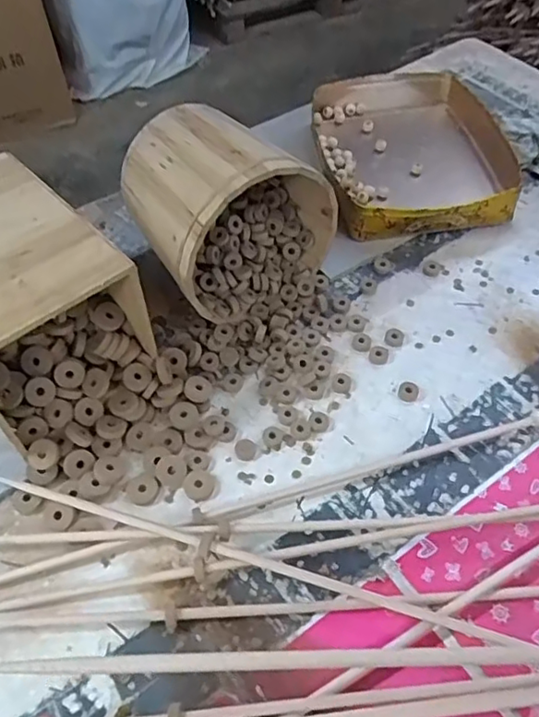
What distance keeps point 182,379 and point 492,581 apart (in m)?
0.425

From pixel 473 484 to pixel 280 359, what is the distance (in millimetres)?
281

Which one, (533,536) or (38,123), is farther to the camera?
(38,123)

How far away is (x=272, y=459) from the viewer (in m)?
0.690

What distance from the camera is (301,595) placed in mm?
594

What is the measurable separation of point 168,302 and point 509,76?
82.4 centimetres

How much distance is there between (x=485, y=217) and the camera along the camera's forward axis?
875mm

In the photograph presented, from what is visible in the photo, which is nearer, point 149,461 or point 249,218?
point 149,461

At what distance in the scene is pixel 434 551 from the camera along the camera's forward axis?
619 millimetres

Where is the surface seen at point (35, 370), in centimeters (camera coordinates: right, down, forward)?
(-27.7, 1.4, 68.3)

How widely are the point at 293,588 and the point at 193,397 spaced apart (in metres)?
0.258

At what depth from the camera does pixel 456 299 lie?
2.710 feet

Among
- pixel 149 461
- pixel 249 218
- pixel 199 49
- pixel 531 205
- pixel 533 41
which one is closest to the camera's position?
pixel 149 461

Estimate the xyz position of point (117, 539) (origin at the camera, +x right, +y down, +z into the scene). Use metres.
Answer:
(-0.163, 0.195, 0.620)

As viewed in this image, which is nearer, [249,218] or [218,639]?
[218,639]

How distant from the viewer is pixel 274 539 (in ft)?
2.066

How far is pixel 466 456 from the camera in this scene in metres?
0.682

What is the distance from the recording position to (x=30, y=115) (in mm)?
2026

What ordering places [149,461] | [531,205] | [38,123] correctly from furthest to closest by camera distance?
[38,123] > [531,205] > [149,461]

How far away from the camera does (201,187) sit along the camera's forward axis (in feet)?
2.202

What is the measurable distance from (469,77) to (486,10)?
581 millimetres

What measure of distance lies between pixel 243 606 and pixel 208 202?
43.9cm

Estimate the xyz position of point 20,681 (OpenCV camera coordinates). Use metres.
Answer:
(-0.237, 0.309, 0.550)
